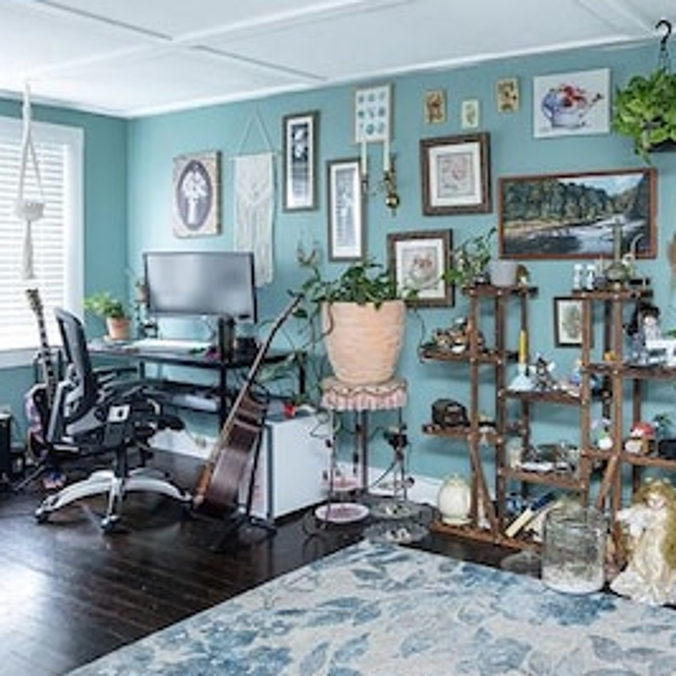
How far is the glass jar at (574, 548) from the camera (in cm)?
332.8
